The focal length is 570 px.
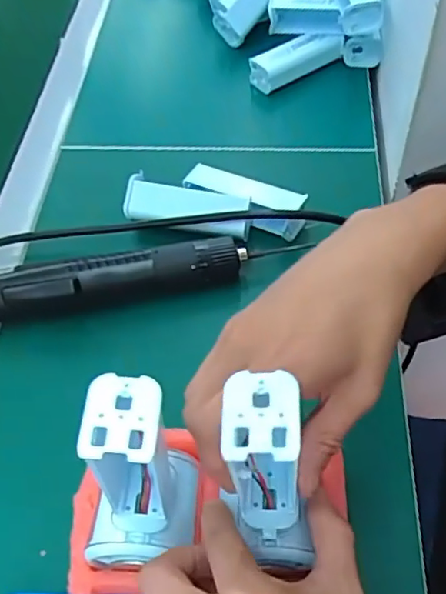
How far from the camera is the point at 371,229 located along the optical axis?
0.894 feet

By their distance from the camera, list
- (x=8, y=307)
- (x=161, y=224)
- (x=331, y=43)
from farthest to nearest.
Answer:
(x=331, y=43)
(x=161, y=224)
(x=8, y=307)

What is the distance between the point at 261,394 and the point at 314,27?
538 mm

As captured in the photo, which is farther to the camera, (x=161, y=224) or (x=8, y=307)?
(x=161, y=224)

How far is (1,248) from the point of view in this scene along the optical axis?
478 millimetres

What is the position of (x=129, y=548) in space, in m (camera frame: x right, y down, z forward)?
(-0.045, 0.120, 0.257)

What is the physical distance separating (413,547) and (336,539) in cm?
7.8

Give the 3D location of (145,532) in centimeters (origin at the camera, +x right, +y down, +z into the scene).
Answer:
(-3.7, 11.3, 26.0)

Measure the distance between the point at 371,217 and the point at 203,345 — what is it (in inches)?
8.51

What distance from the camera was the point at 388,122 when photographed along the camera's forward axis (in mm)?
700

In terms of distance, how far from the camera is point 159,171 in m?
0.59

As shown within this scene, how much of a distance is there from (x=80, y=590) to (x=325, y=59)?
554 mm

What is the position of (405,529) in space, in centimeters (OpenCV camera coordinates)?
(10.0, 12.8, 29.5)

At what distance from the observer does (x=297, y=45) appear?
62.0 cm

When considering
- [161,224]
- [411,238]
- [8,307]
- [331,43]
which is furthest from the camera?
[331,43]

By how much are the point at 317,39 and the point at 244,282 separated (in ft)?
1.02

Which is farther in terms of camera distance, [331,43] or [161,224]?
[331,43]

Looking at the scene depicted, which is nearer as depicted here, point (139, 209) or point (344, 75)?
point (139, 209)

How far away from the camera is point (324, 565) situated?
0.761 feet

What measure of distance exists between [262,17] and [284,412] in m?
0.59

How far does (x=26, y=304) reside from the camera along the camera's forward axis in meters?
0.42

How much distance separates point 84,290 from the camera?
1.385 feet

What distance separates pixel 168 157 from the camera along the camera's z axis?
0.58 meters
